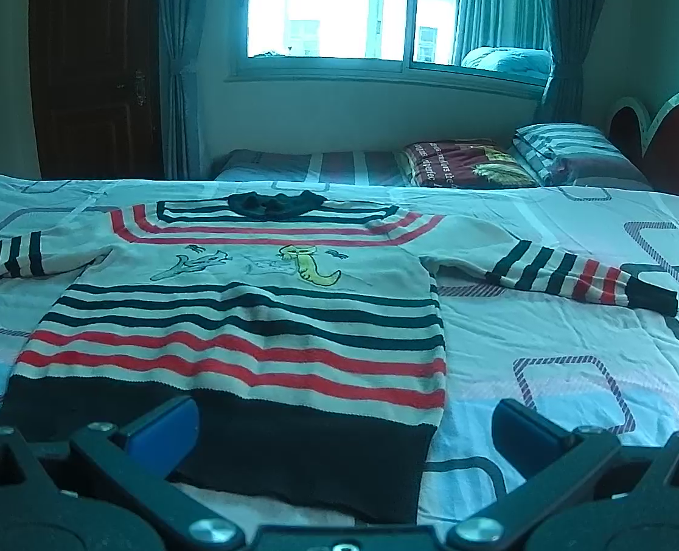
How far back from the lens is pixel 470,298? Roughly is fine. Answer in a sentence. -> The estimated depth of pixel 470,298 from the camera is 502 millimetres.
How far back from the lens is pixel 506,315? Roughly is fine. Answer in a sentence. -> The estimated depth of pixel 506,315 from the camera is 476 millimetres.
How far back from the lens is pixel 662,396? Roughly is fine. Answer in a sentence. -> The estimated depth of pixel 662,396 from the camera is 354 millimetres.
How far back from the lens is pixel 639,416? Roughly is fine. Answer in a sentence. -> The estimated depth of pixel 639,416 from the camera is 335 millimetres.
